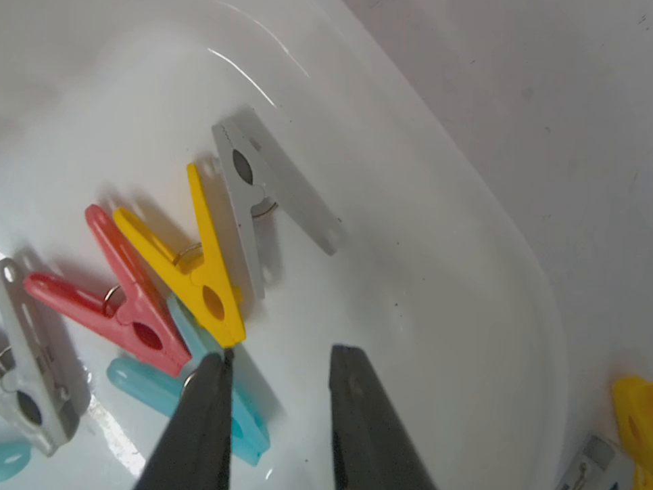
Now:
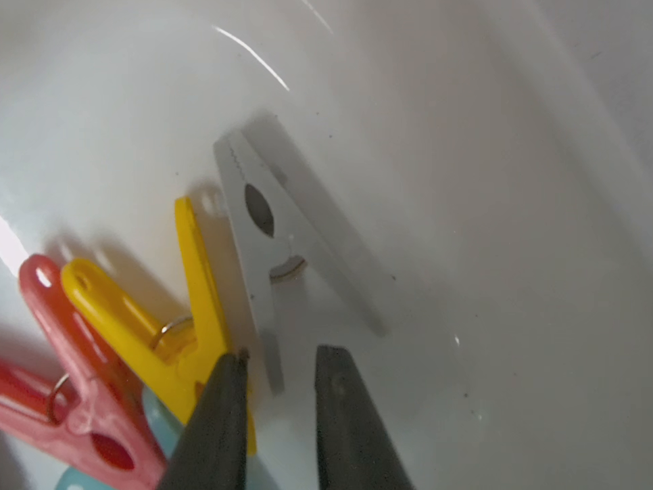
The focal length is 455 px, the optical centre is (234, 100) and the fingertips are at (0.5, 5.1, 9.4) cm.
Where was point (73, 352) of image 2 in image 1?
[121, 265]
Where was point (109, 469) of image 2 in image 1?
[146, 348]
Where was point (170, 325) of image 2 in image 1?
[185, 252]
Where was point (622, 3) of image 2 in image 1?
[486, 26]
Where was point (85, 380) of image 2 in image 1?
[129, 285]
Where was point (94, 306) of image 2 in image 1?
[132, 233]
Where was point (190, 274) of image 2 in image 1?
[195, 210]
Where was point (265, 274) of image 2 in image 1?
[248, 211]
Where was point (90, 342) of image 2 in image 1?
[131, 261]
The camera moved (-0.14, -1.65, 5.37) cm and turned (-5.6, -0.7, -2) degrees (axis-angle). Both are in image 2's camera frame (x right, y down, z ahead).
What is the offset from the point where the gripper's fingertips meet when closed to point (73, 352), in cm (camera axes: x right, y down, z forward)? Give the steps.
Match in image 1: (121, 265)
Lens distortion: small
With the camera's turn undone = (121, 265) rotated by (5.6, 0.7, 2) degrees = (125, 212)
Disparity in y = 212 - 352 = -140 px
Pixels from centre = 212 - 100 = 112 px
Depth = (focal length * move down - pixels from centre * move ahead) / disparity = (455 * (-1.65) - 112 * 5.37) / (-140) = (-750.75 - 601.44) / (-140) = -1352.19 / (-140) = 9.7 cm
Right of the camera ≈ -3.4 cm
Down from the camera ≈ 5.0 cm
Offset = (right, down, depth) - fingertips = (-3.4, 5.0, 9.7) - (0.5, 5.1, 9.4) = (-3.9, -0.1, 0.3) cm
Would closing now pinch that exact spot? maybe
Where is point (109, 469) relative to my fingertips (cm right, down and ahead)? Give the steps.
Match in image 1: (146, 348)
Lens distortion: small
With the camera's turn undone = (146, 348) rotated by (5.6, 0.7, 2) degrees = (148, 290)
Disparity in y = 290 - 469 = -179 px
Pixels from centre = 290 - 100 = 190 px
Depth = (focal length * move down - pixels from centre * move ahead) / disparity = (455 * (-1.65) - 190 * 5.37) / (-179) = (-750.75 - 1020.3) / (-179) = -1771.05 / (-179) = 9.9 cm
Right of the camera ≈ -2.7 cm
Down from the camera ≈ 7.5 cm
Offset = (right, down, depth) - fingertips = (-2.7, 7.5, 9.9) - (0.5, 5.1, 9.4) = (-3.2, 2.4, 0.5) cm
Would closing now pinch that exact spot? no
